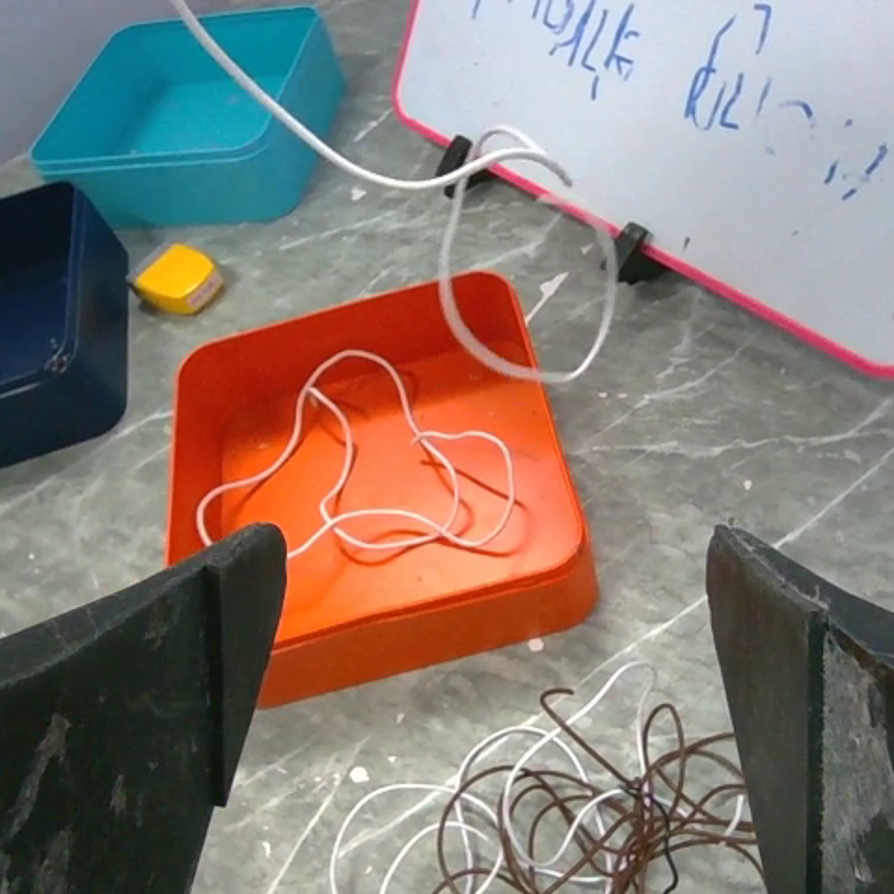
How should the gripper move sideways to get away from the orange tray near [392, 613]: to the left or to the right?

right

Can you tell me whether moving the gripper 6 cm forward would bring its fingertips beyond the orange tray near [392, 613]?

Nope.

